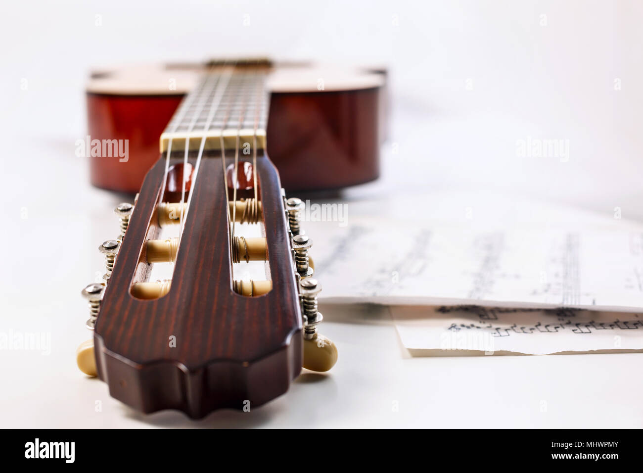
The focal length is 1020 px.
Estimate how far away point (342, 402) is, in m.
0.479
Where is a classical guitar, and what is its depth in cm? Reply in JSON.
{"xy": [213, 256], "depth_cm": 46.9}
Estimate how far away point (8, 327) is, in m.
0.576
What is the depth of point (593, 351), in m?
0.537
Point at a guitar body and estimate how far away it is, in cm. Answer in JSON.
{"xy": [295, 130], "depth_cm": 91.9}
